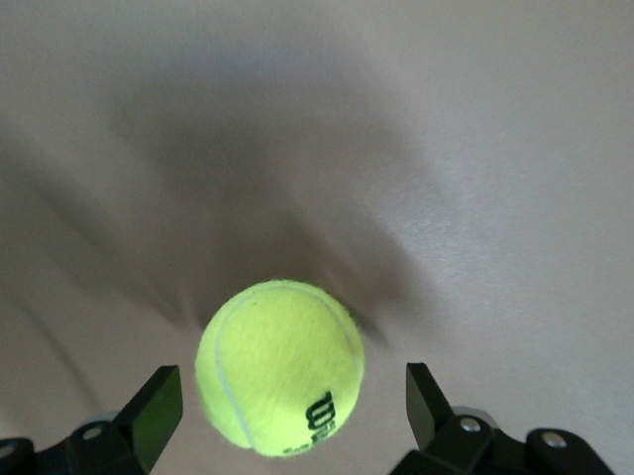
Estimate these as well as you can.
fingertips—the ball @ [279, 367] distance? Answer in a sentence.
The gap from the gripper tips to the ball @ [279, 367] is around 47 mm.
